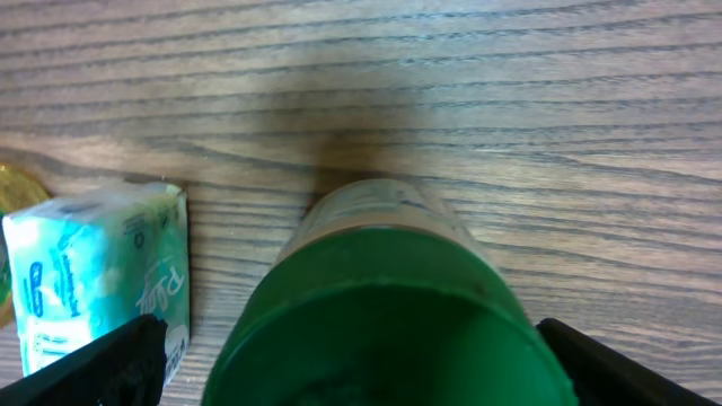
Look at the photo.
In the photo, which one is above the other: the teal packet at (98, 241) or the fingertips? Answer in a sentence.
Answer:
The teal packet at (98, 241) appears above the fingertips in the photo.
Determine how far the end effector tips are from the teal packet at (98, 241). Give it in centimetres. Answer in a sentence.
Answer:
The teal packet at (98, 241) sits 7.1 centimetres from the gripper's fingertips.
